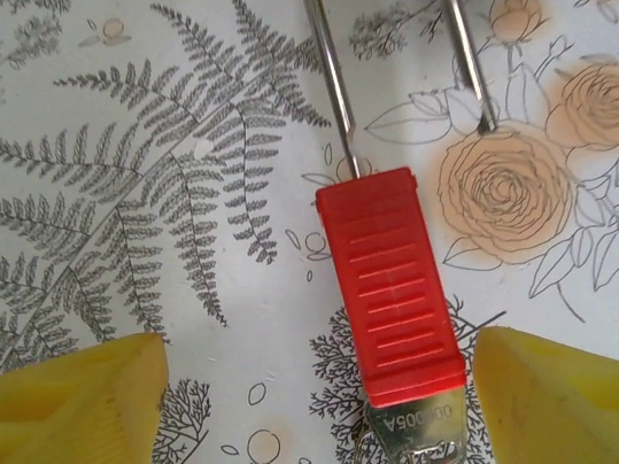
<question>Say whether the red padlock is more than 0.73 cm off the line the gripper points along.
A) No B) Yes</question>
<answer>B</answer>
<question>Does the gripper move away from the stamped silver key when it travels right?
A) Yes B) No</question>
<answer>B</answer>
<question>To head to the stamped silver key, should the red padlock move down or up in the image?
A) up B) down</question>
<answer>B</answer>
